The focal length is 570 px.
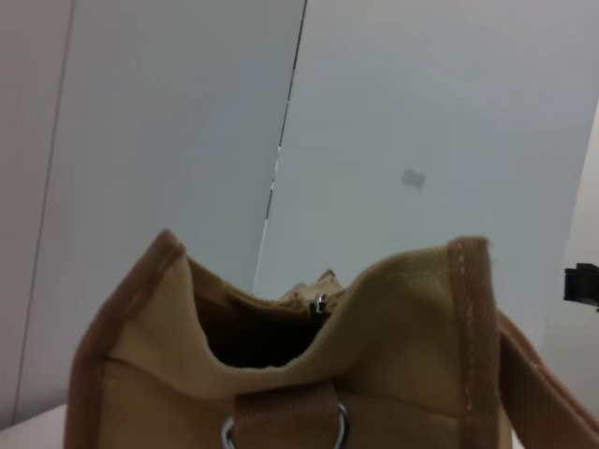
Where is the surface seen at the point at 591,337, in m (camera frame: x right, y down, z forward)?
(0.803, 0.297, 1.549)

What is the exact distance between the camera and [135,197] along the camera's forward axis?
54.5cm

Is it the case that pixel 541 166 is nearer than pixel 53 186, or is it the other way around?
pixel 53 186

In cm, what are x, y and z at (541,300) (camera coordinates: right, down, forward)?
(32.3, 9.6, 75.0)

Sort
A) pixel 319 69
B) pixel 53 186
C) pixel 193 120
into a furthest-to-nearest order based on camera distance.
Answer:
pixel 319 69, pixel 193 120, pixel 53 186

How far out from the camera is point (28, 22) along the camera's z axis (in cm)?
39.2

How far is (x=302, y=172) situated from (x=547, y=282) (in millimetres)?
351

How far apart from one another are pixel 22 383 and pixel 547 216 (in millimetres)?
622

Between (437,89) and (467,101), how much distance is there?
0.134 feet

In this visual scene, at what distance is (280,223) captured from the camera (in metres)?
0.81

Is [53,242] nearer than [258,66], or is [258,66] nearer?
[53,242]

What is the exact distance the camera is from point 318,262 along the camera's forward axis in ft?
2.64

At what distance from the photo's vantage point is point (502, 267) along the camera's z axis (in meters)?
0.75

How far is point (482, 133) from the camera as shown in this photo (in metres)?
0.74

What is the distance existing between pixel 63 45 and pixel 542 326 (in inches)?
25.66

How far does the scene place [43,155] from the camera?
432 mm

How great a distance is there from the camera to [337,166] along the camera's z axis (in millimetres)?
780

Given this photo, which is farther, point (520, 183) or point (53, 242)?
point (520, 183)

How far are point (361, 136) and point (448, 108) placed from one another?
0.12 m

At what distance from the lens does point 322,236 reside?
2.615 feet

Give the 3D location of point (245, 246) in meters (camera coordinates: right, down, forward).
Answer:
(-0.065, 0.027, 0.780)

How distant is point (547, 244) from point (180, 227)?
46.6 cm

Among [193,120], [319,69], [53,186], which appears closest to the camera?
[53,186]
